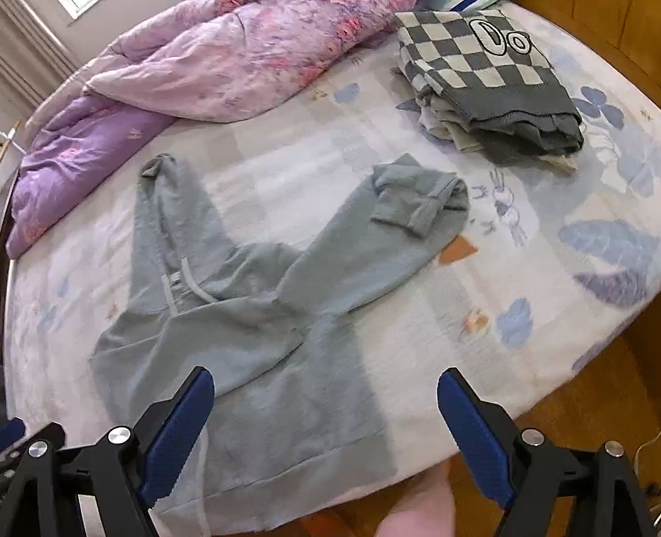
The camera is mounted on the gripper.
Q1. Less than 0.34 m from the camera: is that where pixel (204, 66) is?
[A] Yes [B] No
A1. B

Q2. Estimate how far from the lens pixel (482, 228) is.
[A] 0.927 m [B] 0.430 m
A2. B

